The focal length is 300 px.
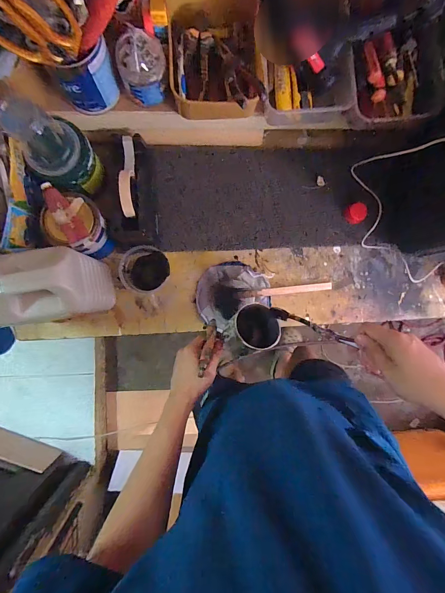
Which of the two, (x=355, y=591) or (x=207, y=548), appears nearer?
(x=355, y=591)

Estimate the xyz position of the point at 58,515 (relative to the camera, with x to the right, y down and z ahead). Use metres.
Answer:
(-0.503, 0.671, 0.928)

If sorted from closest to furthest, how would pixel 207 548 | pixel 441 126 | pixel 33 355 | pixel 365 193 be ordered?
pixel 207 548, pixel 441 126, pixel 365 193, pixel 33 355

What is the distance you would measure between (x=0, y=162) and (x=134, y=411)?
3.703 feet

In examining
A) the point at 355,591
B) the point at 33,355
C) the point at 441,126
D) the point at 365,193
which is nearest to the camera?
the point at 355,591

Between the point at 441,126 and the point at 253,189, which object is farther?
the point at 253,189

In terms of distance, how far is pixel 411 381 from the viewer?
344 mm

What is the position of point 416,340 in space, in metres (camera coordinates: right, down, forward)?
(0.232, 0.052, 0.363)

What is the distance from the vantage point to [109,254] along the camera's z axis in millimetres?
652

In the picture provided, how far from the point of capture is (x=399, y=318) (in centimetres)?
70.2

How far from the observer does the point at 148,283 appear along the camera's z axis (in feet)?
2.13

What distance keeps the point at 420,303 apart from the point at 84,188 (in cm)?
77.0

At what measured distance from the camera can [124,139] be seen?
22.72 inches

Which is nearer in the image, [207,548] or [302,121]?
[207,548]

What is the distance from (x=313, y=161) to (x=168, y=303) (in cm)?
44.6

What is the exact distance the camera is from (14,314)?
1.527 ft

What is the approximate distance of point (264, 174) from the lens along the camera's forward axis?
0.66 metres

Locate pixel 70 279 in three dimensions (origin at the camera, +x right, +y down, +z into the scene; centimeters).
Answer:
(-22.3, -2.6, 44.4)

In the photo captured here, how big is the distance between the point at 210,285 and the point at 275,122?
0.34 m

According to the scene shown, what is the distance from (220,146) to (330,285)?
0.40 metres

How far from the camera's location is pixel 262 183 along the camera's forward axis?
0.67m

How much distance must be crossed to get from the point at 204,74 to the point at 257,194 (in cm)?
24.2

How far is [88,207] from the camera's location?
1.794 feet
